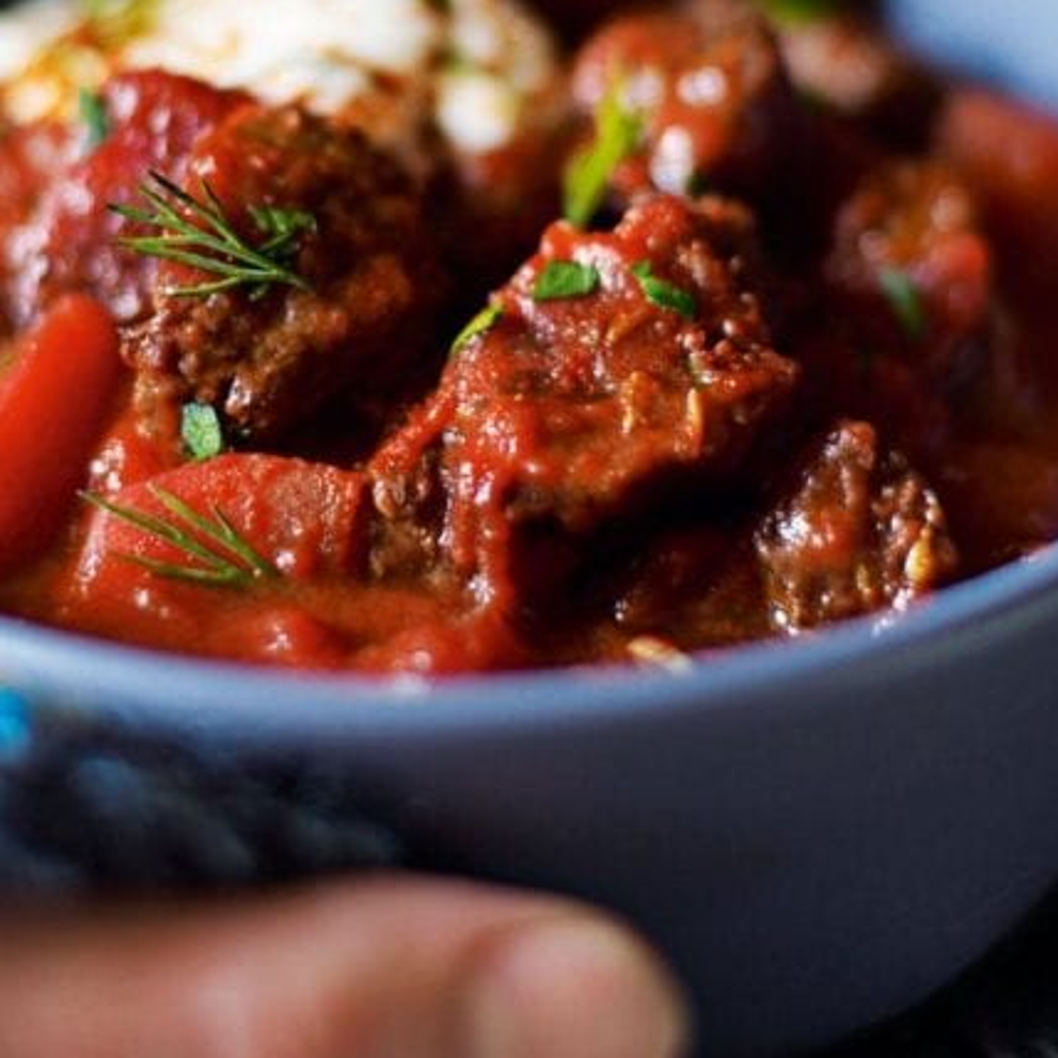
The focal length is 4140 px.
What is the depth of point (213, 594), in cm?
33.5
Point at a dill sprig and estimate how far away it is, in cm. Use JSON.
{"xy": [191, 542], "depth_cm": 33.7}
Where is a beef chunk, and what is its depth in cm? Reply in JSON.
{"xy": [587, 396], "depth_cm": 34.2}
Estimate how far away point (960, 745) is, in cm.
31.8
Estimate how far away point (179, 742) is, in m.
0.303
